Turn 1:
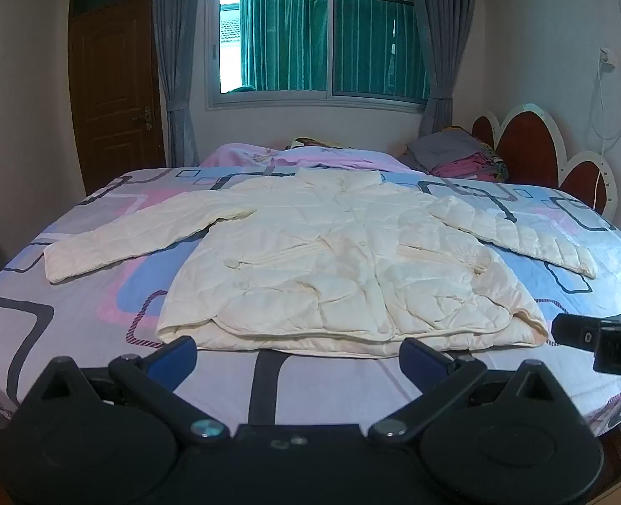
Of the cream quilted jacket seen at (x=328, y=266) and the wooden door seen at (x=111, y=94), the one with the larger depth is the wooden door.
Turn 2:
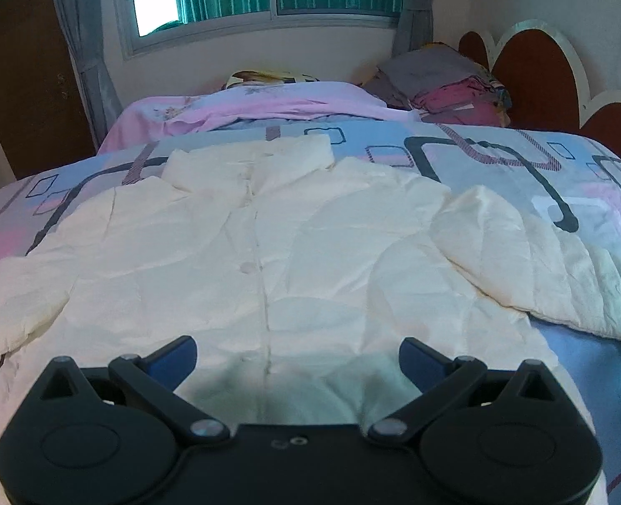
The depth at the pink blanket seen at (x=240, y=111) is 64.6 centimeters.
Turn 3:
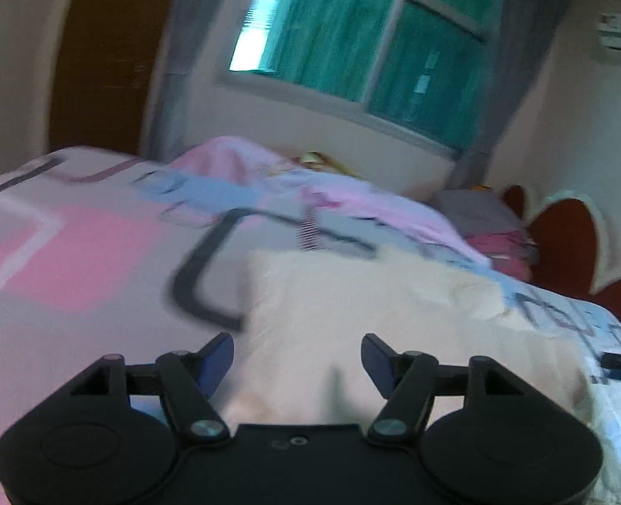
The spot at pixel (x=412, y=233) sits 71.2 centimeters from the camera.
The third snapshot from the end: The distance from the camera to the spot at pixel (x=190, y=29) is 163.2 centimeters.
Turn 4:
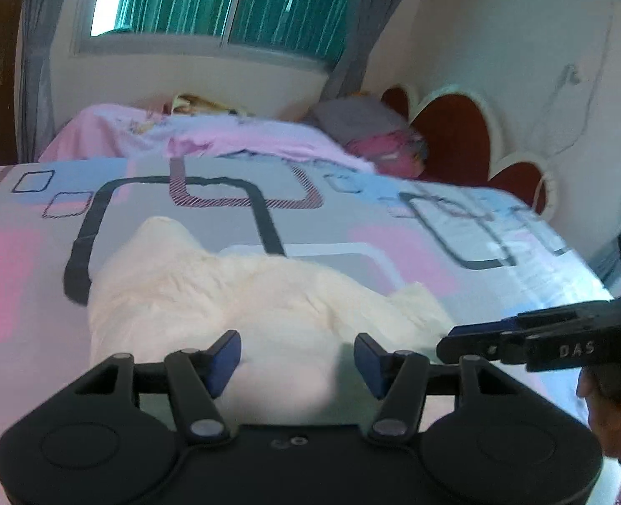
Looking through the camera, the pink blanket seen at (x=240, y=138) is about 69.8 centimeters away.
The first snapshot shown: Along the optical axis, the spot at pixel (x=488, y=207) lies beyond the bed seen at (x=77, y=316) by 42.7 centimeters.
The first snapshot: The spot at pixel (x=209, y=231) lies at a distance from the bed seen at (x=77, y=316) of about 27.0 centimeters.
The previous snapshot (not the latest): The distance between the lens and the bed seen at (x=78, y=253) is 25.2 centimeters.
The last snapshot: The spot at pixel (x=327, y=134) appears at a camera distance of 159.7 centimeters.
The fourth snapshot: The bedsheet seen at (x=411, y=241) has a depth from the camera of 51.0 centimeters.
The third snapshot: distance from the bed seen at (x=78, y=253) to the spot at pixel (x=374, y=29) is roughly 194.5 centimeters
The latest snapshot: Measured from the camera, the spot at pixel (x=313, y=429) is 5.9 centimeters away.
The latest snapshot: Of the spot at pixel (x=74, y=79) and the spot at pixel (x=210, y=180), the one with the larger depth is the spot at pixel (x=74, y=79).
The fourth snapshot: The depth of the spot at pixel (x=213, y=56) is 145.7 centimeters.
